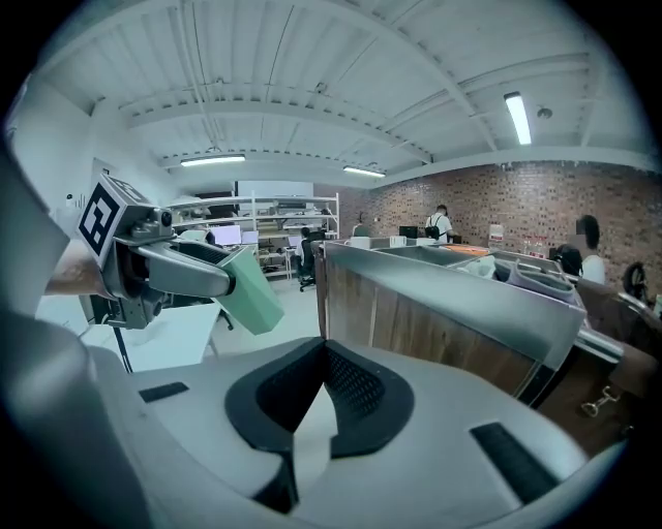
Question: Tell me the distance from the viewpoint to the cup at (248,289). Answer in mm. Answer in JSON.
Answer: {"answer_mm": 141}

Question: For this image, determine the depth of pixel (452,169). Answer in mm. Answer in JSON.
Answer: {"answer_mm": 2484}

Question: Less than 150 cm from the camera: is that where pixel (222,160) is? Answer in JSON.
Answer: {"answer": false}

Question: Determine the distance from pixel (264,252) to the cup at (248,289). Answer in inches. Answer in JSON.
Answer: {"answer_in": 130.2}

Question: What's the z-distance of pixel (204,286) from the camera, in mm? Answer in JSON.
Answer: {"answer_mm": 111}

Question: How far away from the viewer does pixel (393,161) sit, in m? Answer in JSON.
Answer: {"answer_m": 3.401}

